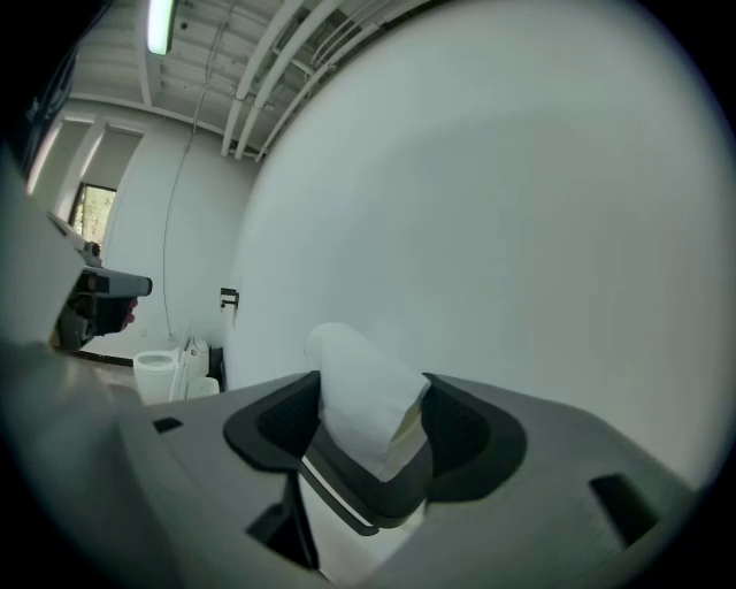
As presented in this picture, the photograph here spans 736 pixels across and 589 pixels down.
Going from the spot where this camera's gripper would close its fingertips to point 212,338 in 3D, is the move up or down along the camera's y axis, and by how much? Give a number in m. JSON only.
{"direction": "down", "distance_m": 0.446}

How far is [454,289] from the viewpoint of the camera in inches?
5.44

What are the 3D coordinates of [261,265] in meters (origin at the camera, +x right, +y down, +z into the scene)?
(-0.388, -0.093, 0.565)

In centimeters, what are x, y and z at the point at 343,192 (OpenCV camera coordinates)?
(-4.4, -16.7, 27.0)

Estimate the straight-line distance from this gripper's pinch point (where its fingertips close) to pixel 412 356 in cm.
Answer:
6.9

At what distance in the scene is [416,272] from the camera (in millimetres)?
164

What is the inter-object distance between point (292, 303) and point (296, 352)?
99 mm

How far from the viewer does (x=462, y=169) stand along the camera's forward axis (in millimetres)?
139

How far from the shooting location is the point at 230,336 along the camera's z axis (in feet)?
3.293

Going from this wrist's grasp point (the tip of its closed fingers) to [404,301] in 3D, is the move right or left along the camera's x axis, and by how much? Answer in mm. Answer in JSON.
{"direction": "right", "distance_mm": 42}

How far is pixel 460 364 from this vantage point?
12.6 centimetres

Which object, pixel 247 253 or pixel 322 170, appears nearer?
pixel 322 170

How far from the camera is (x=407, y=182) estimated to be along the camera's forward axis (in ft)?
0.601

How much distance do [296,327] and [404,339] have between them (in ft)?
0.757

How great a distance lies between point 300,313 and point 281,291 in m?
0.122

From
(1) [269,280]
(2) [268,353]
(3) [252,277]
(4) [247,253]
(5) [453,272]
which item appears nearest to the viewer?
(5) [453,272]

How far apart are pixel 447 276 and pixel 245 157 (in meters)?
2.651

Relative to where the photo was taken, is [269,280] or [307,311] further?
[269,280]

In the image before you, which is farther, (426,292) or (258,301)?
(258,301)

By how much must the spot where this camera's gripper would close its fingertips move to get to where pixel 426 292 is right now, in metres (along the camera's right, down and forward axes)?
(0.059, -0.051, 0.049)

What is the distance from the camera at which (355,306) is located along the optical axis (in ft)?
0.701

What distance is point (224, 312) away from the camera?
4.721 feet

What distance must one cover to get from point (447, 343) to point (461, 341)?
12mm

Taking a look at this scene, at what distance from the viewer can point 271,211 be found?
1.982 feet

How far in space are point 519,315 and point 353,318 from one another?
170 millimetres

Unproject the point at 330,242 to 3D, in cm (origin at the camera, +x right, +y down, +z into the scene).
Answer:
(-6.2, -7.9, 27.1)

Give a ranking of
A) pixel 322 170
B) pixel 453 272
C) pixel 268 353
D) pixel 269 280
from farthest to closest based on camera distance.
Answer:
pixel 269 280 → pixel 268 353 → pixel 322 170 → pixel 453 272
